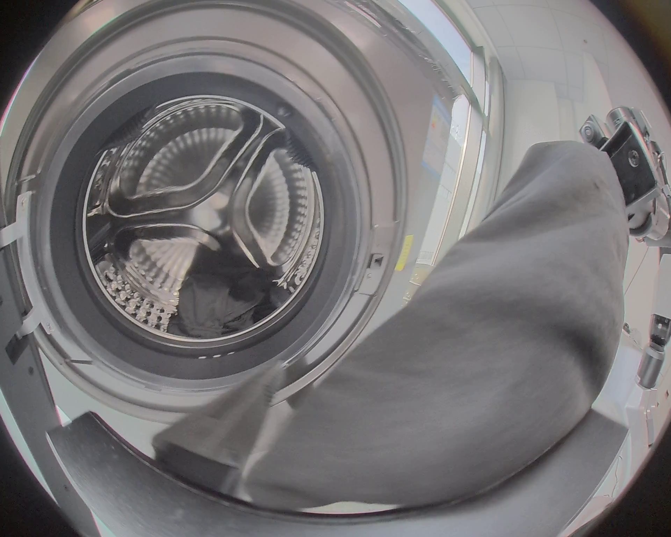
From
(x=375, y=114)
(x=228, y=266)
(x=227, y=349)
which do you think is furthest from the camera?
(x=228, y=266)

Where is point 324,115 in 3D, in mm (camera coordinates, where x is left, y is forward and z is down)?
(9, 124, -128)

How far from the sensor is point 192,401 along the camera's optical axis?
151 mm

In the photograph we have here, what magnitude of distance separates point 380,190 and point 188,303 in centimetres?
31.7

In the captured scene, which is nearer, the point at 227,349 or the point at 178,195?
the point at 227,349

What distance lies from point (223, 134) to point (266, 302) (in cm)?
36.5

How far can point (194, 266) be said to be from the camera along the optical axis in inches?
13.21

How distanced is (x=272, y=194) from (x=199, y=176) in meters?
0.173

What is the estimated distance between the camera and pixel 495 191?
4.956 ft

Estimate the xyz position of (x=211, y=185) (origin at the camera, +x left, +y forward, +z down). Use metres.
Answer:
(0.250, 0.305, -0.167)

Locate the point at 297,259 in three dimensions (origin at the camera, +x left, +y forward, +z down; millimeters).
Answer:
(103, 503, -23)

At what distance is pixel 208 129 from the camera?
270mm

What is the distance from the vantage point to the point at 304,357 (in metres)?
0.229

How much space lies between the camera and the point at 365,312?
0.853 feet

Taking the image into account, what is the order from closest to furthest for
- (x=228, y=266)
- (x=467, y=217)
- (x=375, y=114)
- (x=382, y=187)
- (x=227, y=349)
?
(x=375, y=114) < (x=382, y=187) < (x=227, y=349) < (x=228, y=266) < (x=467, y=217)

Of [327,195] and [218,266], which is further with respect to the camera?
[218,266]

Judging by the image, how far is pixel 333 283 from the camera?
21.6cm

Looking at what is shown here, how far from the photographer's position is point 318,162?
165 millimetres

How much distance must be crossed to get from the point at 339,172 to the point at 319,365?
254 mm

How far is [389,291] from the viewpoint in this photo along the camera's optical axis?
268 millimetres

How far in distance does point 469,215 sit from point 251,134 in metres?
1.994

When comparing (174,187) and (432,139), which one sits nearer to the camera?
(432,139)

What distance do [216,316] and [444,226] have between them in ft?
6.135
